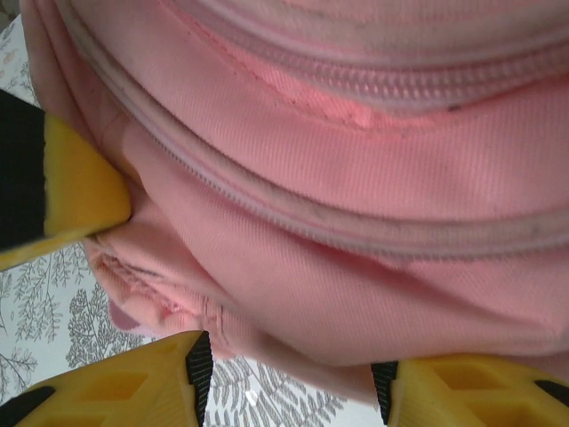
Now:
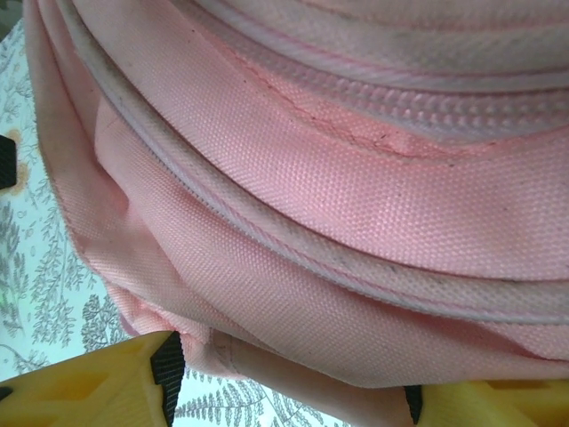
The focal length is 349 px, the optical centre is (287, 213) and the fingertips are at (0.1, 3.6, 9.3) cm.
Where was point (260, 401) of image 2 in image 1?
[246, 378]
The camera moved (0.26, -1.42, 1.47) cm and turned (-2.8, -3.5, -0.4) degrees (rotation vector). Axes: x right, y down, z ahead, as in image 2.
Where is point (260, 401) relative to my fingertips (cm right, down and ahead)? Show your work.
Same point in image 1: (246, 378)
Lens distortion: small
Without the rotation = (246, 378) rotated by (2.8, 3.5, 0.4) degrees = (267, 357)
Parallax in y = 357 - 401 = -44 px
Pixels from centre = 357 - 213 = 144 px
Depth = (focal length * move down - pixels from centre * move ahead) / parallax = (349 * (-1.42) - 144 * 1.47) / (-44) = (-495.58 - 211.68) / (-44) = -707.26 / (-44) = 16.1 cm
Right of the camera = (x - centre x) * depth / focal length = (260 - 287) * 16.1 / 349 = -1.2 cm
Down from the camera = (y - centre y) * depth / focal length = (401 - 213) * 16.1 / 349 = 8.7 cm
From the fingertips = (right, down, depth) - fingertips = (-1.2, 8.7, 16.1) - (0.1, 3.6, 9.3) = (-1.3, 5.1, 6.8) cm
Between the fingers? no
